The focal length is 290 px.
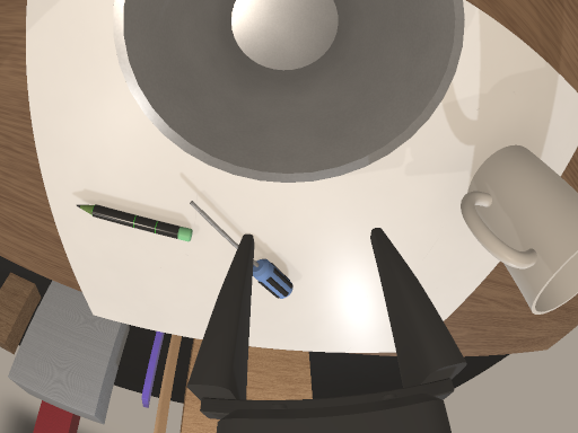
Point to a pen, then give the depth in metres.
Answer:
(139,222), 0.199 metres

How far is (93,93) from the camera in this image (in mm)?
144

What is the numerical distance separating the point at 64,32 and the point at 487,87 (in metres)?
0.274

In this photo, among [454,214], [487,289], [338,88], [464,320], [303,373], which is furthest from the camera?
[303,373]

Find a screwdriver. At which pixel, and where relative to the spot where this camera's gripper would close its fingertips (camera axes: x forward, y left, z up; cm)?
[260, 266], offset (7.0, 3.6, -2.9)

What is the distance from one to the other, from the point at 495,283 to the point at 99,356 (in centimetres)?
204.9

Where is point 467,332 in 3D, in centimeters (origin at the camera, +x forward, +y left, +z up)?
(36.6, -27.7, -17.9)

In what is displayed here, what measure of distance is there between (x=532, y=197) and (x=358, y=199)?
0.404 feet

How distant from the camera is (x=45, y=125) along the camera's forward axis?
0.498 feet

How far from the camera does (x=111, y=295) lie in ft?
0.901

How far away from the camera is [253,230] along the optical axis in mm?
219

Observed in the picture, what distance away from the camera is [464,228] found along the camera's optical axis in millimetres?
226

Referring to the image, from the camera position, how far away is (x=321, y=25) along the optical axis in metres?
0.128

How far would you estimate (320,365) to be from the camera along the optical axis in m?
2.498

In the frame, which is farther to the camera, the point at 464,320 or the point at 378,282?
the point at 464,320

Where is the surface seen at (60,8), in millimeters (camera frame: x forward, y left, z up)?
(105, 140, 127)

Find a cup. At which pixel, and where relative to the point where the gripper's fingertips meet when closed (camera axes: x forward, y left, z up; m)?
(288,78), offset (-0.023, 0.013, 0.080)

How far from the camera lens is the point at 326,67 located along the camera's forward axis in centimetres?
12.7

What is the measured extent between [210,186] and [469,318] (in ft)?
1.235

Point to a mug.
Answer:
[526, 224]
